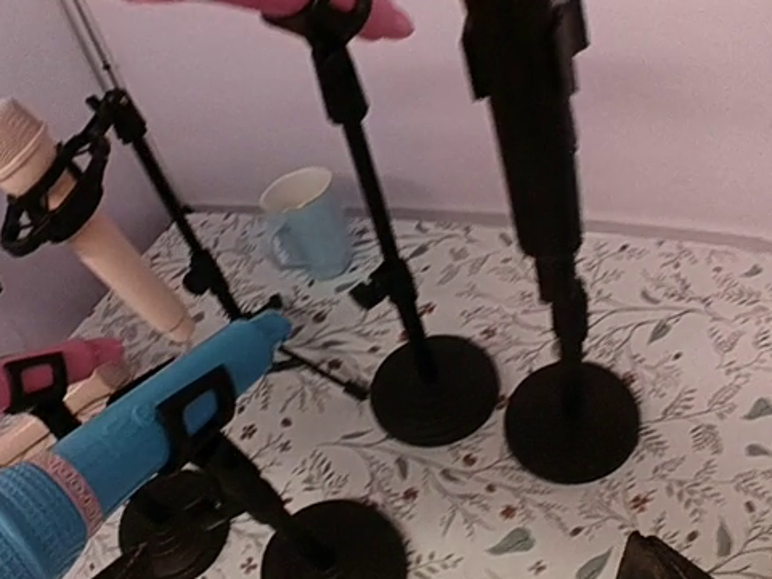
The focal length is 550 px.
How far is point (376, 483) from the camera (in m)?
0.422
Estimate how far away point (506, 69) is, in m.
0.181
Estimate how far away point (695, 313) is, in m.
0.451
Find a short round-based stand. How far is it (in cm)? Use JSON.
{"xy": [570, 433], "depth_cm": 38.8}
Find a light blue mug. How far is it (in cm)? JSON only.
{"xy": [307, 225], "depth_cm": 55.8}
